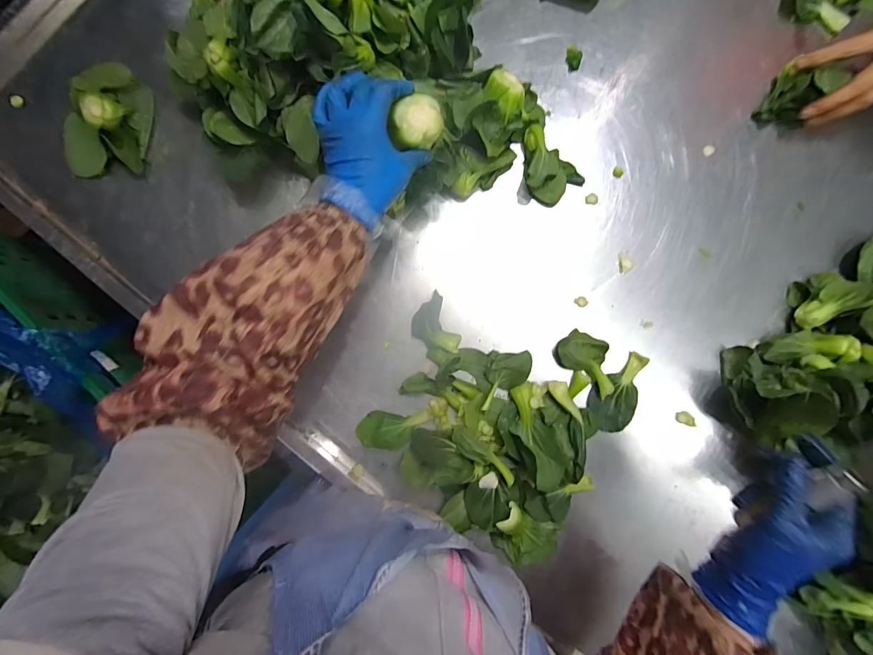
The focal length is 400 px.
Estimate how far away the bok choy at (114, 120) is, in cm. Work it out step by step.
Edges: (102, 63), (102, 175)
True size ≈ 13.9 cm
Size in pixels = 175 − 63 = 112 px
Distance from the camera = focal length × true size ÷ size in pixels = 400 × 13.9 ÷ 112 = 49.6 cm
